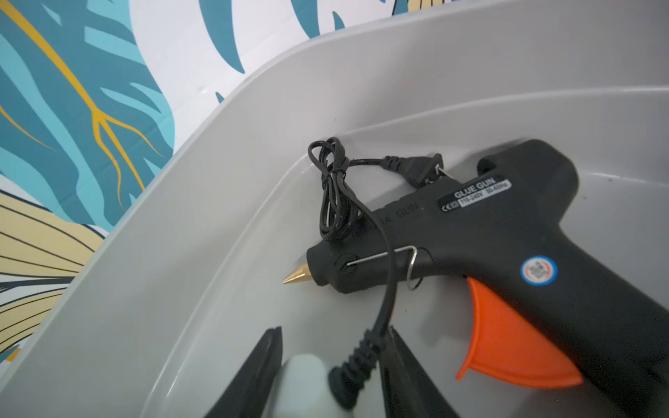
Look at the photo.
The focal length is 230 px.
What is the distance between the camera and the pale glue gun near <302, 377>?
about 2.9 inches
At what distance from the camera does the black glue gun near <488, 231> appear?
about 4.4 inches
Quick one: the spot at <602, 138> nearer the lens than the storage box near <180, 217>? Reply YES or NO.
YES
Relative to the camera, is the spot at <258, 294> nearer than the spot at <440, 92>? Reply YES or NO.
NO
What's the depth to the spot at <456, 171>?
about 6.5 inches
